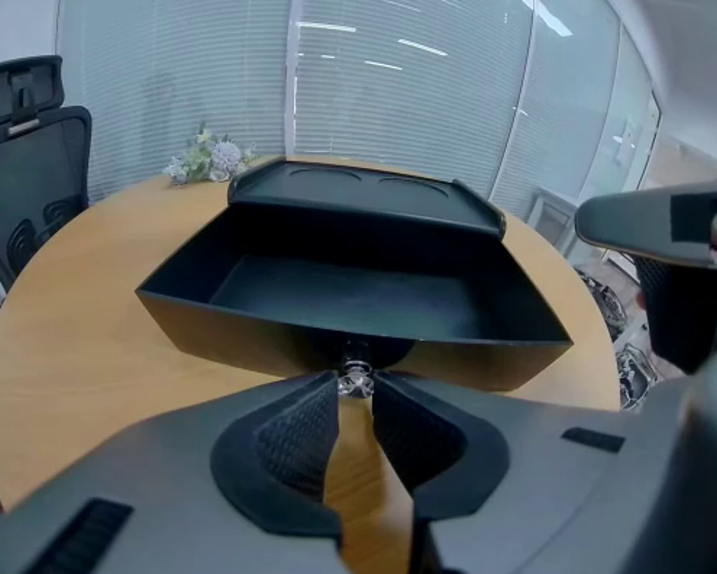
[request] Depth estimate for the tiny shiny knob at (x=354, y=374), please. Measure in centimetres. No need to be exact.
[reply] 10 cm
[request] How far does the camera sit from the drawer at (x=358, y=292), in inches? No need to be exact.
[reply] 6 in
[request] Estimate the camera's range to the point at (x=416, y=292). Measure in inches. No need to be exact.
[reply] 7 in
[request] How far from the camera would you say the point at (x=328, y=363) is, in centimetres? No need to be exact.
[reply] 11 cm
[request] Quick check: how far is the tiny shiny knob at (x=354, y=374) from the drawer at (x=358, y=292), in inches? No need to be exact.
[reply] 3 in
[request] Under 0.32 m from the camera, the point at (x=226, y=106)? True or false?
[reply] False
